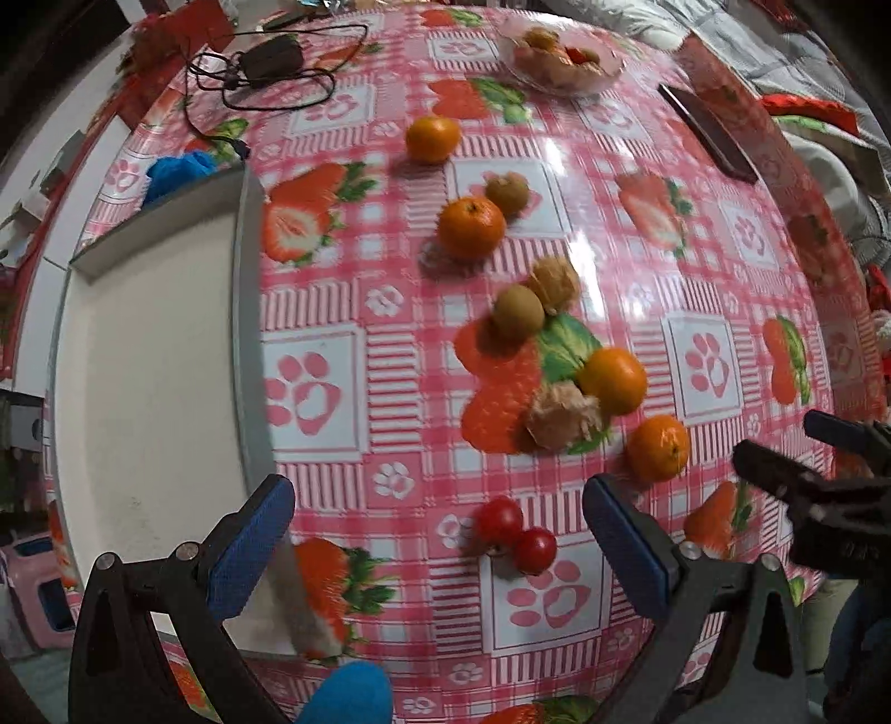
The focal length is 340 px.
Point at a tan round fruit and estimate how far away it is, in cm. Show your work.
Location: (518, 315)
Edge pixels: (504, 289), (529, 336)
Apparent span = sqrt((529 - 504)**2 + (336 - 289)**2) = 53 px
Actual span ~ 2.7 cm
Distance = focal length * actual span / apparent span = 340 * 2.7 / 53 = 17.3 cm
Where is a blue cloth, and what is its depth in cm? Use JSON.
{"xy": [187, 164], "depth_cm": 17.3}
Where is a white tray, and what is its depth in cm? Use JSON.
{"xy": [159, 433], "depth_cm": 16.6}
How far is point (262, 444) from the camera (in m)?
0.16
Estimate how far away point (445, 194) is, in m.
0.20
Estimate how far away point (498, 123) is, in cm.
21.3
